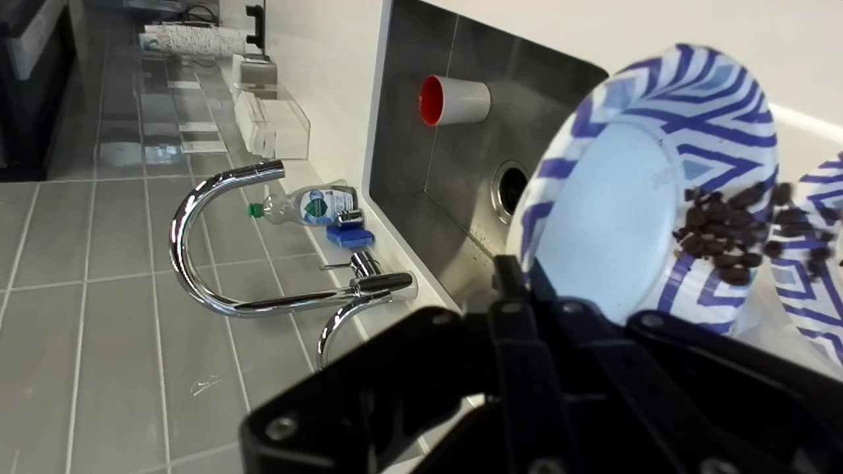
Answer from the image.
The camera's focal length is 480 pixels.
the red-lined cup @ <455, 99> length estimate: 13 cm
